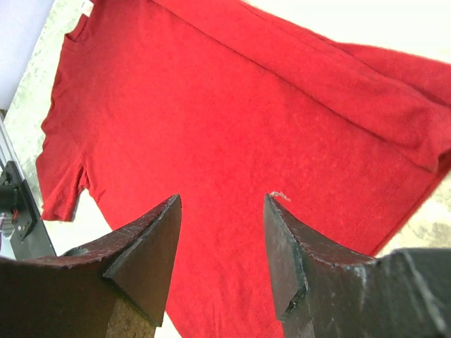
* **side offset the t-shirt seen at (216, 103):** left by 14 mm
* **TCP to the t-shirt seen at (216, 103) along tool axis:** 202 mm
